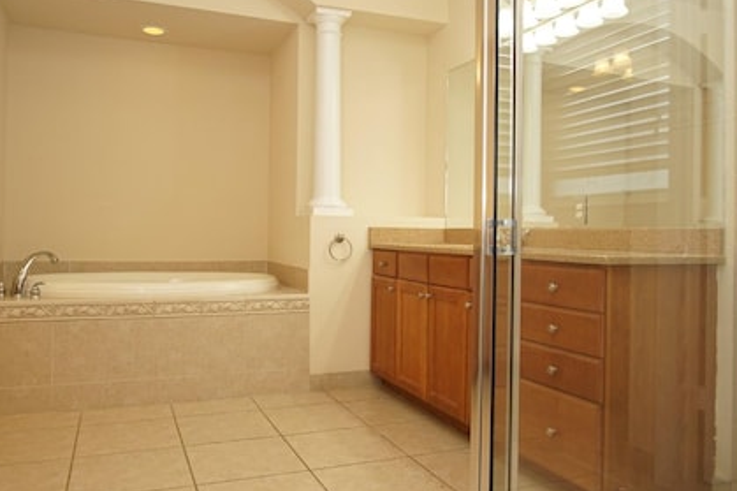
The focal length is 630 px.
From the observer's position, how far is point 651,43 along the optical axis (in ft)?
5.94

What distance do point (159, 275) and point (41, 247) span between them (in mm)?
712

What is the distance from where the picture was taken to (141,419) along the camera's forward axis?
2.79m

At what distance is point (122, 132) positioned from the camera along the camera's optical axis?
13.2ft

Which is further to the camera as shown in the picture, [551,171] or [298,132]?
[298,132]

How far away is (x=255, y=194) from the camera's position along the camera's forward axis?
434 cm

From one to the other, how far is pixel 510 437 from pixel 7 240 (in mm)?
3448

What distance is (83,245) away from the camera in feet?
13.0

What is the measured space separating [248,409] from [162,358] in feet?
1.61

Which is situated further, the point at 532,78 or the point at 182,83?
the point at 182,83

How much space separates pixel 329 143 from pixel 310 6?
2.53 ft

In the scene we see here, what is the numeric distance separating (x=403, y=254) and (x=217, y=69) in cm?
205

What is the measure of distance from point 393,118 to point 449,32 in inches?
24.0

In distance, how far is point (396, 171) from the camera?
386 cm

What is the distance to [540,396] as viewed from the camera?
160cm

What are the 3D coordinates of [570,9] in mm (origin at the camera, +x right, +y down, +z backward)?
(588, -686, -1805)

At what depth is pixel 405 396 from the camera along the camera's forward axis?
3199mm

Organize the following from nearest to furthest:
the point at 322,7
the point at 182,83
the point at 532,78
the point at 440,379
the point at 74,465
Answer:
1. the point at 532,78
2. the point at 74,465
3. the point at 440,379
4. the point at 322,7
5. the point at 182,83

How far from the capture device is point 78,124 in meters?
3.92

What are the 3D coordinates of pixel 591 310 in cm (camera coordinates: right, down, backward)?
(61, 18, -171)

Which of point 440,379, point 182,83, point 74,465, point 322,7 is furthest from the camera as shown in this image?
point 182,83

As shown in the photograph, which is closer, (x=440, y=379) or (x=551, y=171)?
(x=551, y=171)

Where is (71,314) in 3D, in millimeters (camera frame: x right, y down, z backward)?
(-1368, 314, -2893)
